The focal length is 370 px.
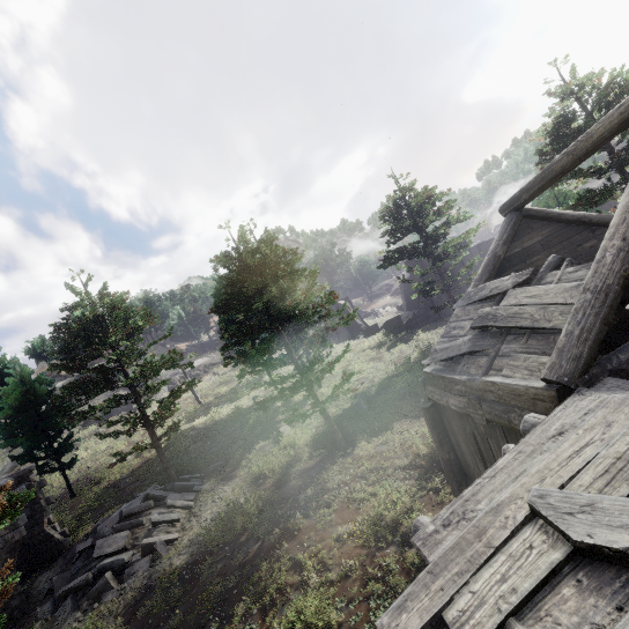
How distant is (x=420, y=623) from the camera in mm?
3157

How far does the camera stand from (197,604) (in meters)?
9.82

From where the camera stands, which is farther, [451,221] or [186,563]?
[451,221]

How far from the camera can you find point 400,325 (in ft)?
104

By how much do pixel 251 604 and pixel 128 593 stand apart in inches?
216

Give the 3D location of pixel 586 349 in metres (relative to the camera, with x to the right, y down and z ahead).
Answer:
(3.39, 0.45, 4.73)

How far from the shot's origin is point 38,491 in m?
16.7

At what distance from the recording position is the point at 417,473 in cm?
1144

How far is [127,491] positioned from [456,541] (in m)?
21.6

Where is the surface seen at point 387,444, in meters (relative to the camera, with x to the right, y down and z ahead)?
(2.62, 4.69, 13.41)

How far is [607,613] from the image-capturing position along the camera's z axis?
7.83 feet

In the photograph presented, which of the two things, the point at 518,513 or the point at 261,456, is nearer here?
the point at 518,513

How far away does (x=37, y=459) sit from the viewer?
2073 cm

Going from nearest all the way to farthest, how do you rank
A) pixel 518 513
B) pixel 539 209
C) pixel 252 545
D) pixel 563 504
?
1. pixel 563 504
2. pixel 518 513
3. pixel 539 209
4. pixel 252 545

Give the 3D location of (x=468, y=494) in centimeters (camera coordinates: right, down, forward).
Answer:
(170, 200, 416)

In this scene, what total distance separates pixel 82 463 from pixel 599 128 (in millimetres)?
36247

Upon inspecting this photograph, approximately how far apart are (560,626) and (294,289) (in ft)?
41.9

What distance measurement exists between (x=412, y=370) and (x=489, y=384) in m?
14.8

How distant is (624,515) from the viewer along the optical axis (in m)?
2.74

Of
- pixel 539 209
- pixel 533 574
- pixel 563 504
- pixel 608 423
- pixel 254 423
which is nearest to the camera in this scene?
pixel 533 574

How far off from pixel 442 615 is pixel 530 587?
82 centimetres

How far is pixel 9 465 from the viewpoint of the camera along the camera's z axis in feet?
129

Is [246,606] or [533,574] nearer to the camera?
[533,574]
